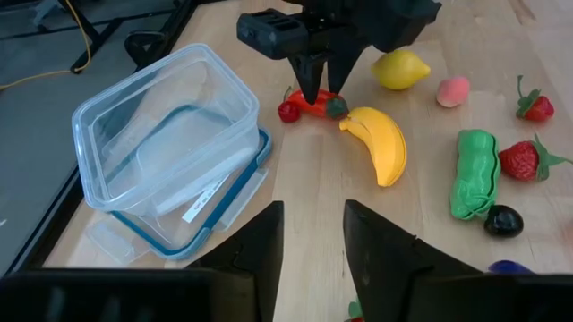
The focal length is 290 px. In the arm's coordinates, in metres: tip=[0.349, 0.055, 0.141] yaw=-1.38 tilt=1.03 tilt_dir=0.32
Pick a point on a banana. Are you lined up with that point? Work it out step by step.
Banana: pixel (380, 142)
Going straight down, the gripper lands at: (343, 305)
Offset right in the image ≈ 0.053 m
Offset up in the image ≈ 0.130 m
Image right, in the arm's axes = (cos(yaw), sin(yaw)) = (cos(-1.38), sin(-1.38)) = (0.190, -0.982)
Image up, in the arm's axes = (-sin(yaw), cos(yaw)) = (0.982, 0.190)
Move = offset right × image right + offset up × image up = 0.053 × (0.190, -0.982) + 0.130 × (0.982, 0.190) = (0.138, -0.027) m
Goal = tip + move = (0.349, 0.055) + (0.138, -0.027) = (0.487, 0.028) m
Length of the move = √(0.138² + (-0.027)²) = 0.141 m
Lined up (within 0.02 m)? 0.141 ≥ 0.02, so no
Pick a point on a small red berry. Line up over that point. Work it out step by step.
Small red berry: pixel (288, 111)
Going straight down, the gripper lands at: (343, 305)
Offset right in the image ≈ -0.038 m
Offset up in the image ≈ 0.206 m
Image right, in the arm's axes = (cos(yaw), sin(yaw)) = (cos(-1.38), sin(-1.38)) = (0.190, -0.982)
Image up, in the arm's axes = (-sin(yaw), cos(yaw)) = (0.982, 0.190)
Move = offset right × image right + offset up × image up = -0.038 × (0.190, -0.982) + 0.206 × (0.982, 0.190) = (0.195, 0.076) m
Goal = tip + move = (0.349, 0.055) + (0.195, 0.076) = (0.544, 0.131) m
Length of the move = √(0.195² + 0.076²) = 0.209 m
Lined up already (within 0.02 m)? 0.209 ≥ 0.02, so no
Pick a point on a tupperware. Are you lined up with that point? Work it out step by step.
Tupperware: pixel (170, 147)
Going straight down, the gripper lands at: (343, 305)
Offset right in the image ≈ -0.188 m
Offset up in the image ≈ 0.186 m
Image right, in the arm's axes = (cos(yaw), sin(yaw)) = (cos(-1.38), sin(-1.38)) = (0.190, -0.982)
Image up, in the arm's axes = (-sin(yaw), cos(yaw)) = (0.982, 0.190)
Move = offset right × image right + offset up × image up = -0.188 × (0.190, -0.982) + 0.186 × (0.982, 0.190) = (0.147, 0.220) m
Goal = tip + move = (0.349, 0.055) + (0.147, 0.220) = (0.496, 0.275) m
Length of the move = √(0.147² + 0.220²) = 0.265 m
Lined up (within 0.02 m)? 0.265 ≥ 0.02, so no
